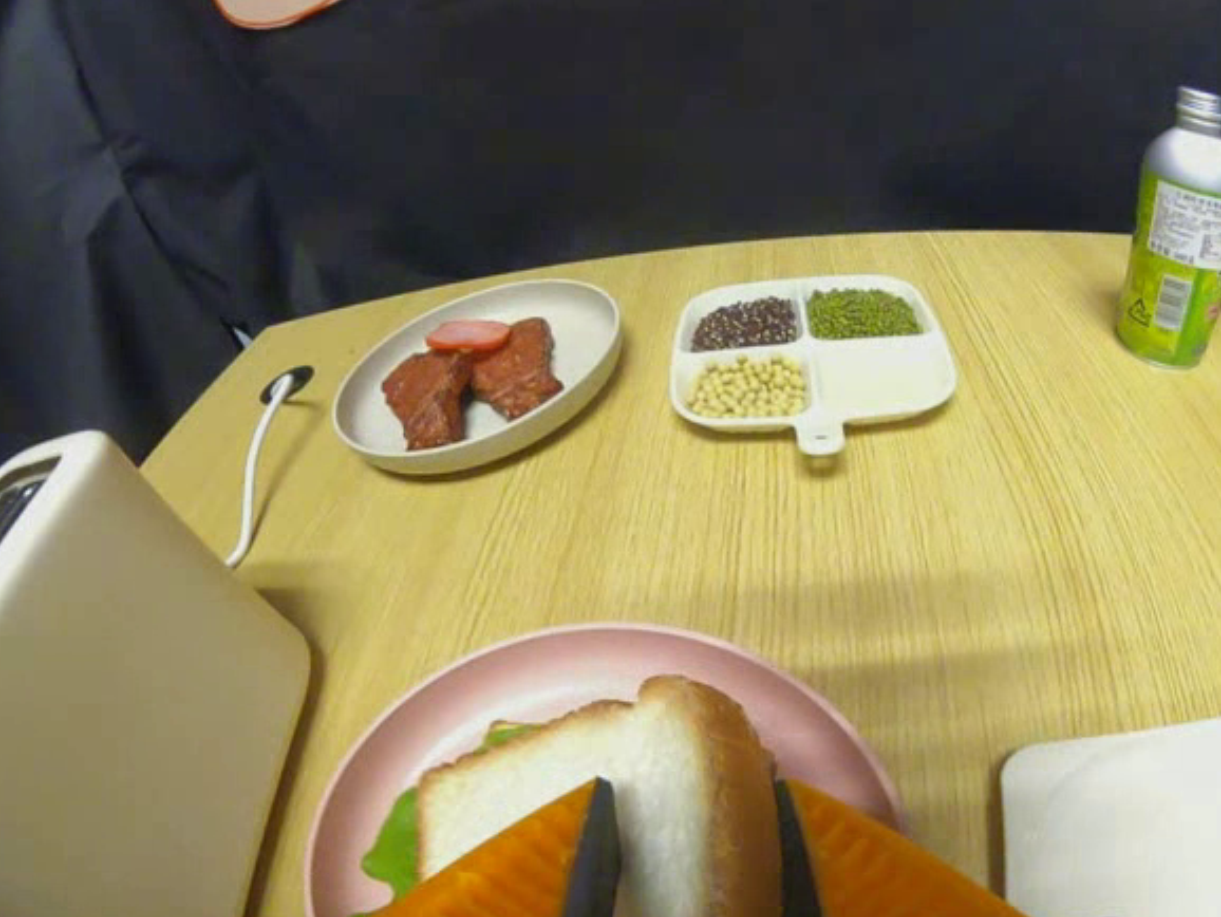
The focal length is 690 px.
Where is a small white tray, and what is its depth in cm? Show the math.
Position in the image: (877, 375)
Edge pixels: (670, 365), (953, 365)
Size in pixels = 953 - 670 = 283 px
Physical size ≈ 16.4 cm
Distance from the camera = focal length · physical size / size in pixels = 690 · 16.4 / 283 = 40.0 cm
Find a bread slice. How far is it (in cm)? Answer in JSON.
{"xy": [670, 744], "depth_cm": 14.0}
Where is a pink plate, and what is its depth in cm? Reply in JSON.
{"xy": [577, 677], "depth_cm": 24.8}
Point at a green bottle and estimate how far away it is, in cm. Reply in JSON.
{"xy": [1188, 184], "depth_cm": 25.6}
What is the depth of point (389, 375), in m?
0.449
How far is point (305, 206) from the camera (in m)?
0.679
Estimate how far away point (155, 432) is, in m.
0.716
